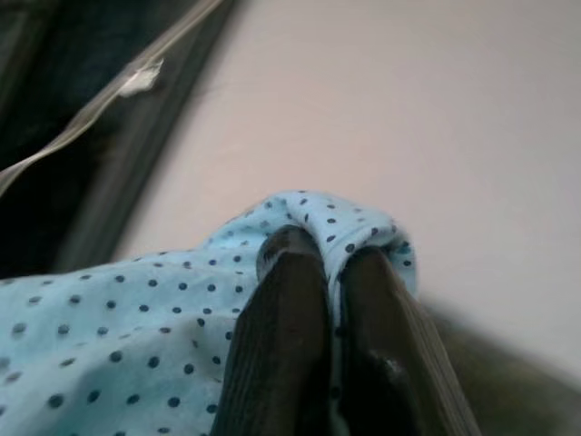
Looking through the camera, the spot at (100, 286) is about 3.4 in away.
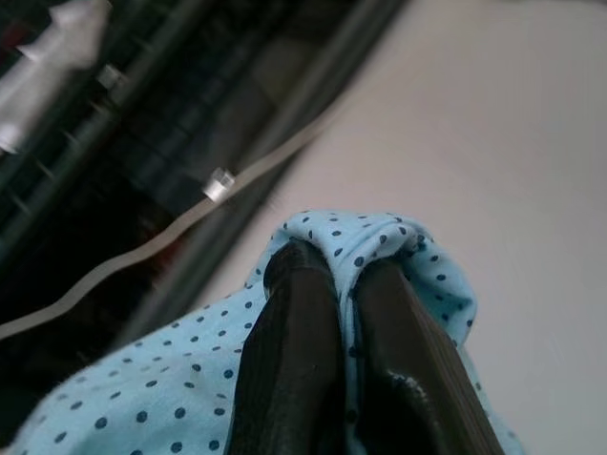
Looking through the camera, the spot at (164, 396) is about 3.0 in away.
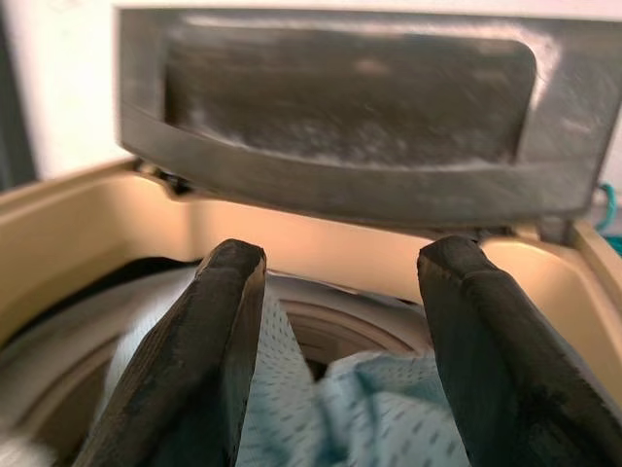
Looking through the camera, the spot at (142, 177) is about 16.3 in away.
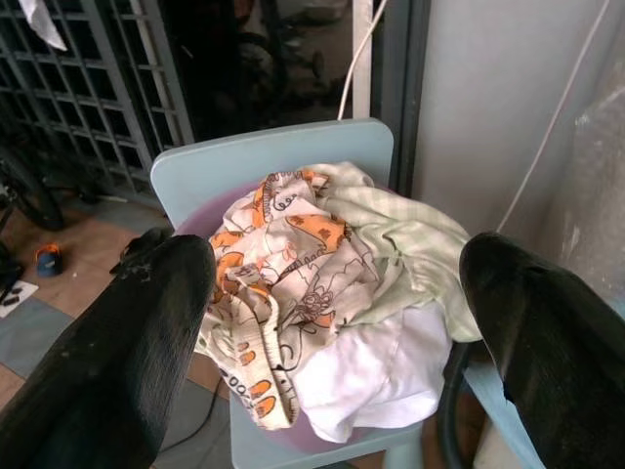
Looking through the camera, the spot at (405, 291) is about 15.2 in away.
